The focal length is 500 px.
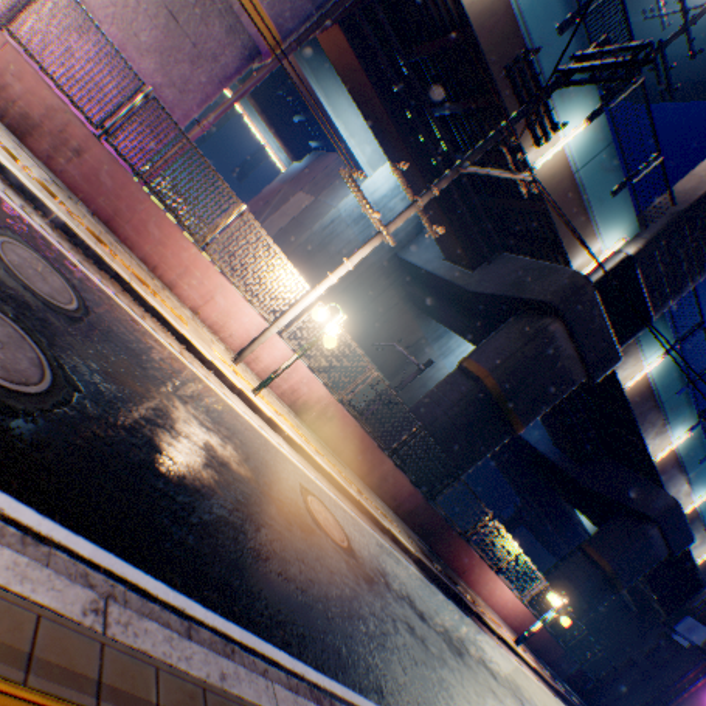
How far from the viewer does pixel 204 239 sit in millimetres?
9712

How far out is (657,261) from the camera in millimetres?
16887

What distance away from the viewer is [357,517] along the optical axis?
1086 centimetres

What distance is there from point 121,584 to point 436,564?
43.8 feet

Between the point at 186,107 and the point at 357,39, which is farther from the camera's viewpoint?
the point at 357,39

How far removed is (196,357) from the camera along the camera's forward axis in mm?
8595

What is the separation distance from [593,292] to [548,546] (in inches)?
2325

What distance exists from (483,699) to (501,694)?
83.3 inches

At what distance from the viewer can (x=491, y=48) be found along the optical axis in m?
12.9

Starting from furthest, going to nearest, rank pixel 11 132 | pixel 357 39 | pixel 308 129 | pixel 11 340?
pixel 308 129 > pixel 357 39 > pixel 11 132 > pixel 11 340

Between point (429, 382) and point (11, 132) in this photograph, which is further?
point (429, 382)

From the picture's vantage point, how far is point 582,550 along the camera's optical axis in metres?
24.3

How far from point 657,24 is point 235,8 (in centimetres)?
2471

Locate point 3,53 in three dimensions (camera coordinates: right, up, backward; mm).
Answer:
(-5475, 4664, -7606)

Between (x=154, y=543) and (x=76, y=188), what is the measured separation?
296 inches

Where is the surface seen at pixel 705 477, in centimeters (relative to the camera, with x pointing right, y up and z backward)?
(1666, -599, -2463)

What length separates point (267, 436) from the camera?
911 centimetres

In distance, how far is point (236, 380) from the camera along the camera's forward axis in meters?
9.23

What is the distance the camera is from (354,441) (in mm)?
13135

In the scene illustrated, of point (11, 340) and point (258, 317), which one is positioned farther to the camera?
point (258, 317)

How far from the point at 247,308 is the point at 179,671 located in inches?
341

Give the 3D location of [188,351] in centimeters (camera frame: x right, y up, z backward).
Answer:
(-290, 1, -850)

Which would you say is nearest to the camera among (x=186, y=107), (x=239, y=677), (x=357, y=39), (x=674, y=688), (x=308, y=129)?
(x=239, y=677)
